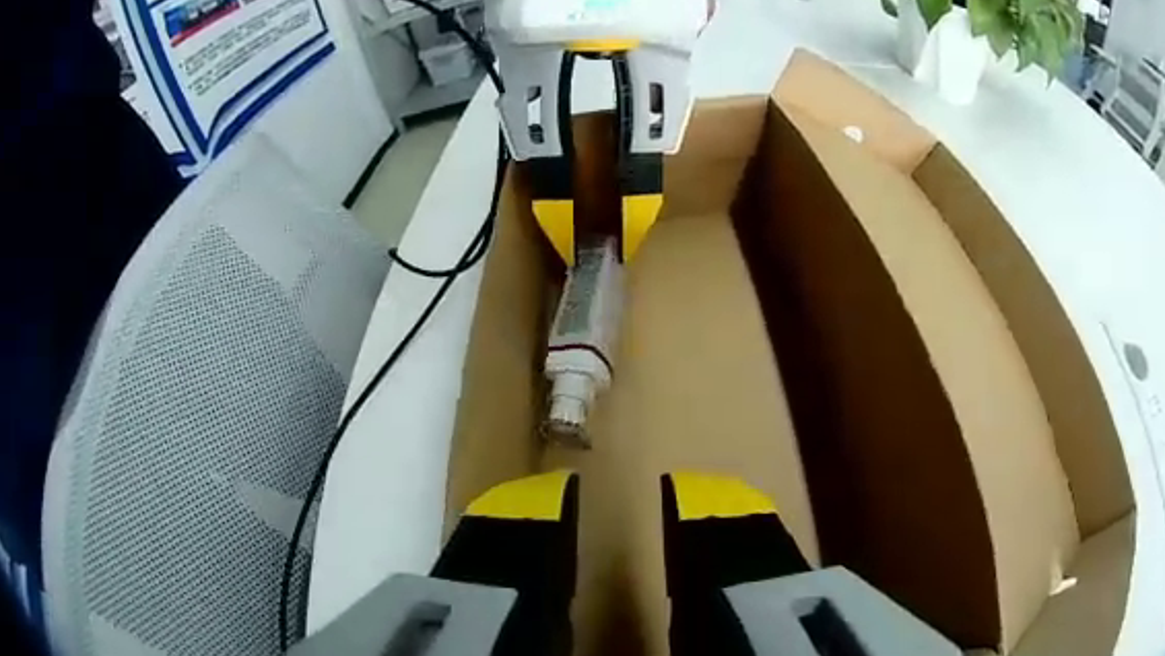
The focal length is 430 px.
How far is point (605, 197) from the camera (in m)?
0.264
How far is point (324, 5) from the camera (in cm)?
139.5
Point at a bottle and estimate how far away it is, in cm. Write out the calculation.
Pixel: (588, 312)
Endpoints: (551, 335), (614, 345)
Size in pixels = √((614 − 551)² + (345 − 335)²) = 64 px
Actual size ≈ 3.0 cm
Distance = focal length × actual size / size in pixels = 430 × 3.0 / 64 = 20.2 cm
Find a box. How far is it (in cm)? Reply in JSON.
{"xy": [846, 341], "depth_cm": 17.0}
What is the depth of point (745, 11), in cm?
68.2
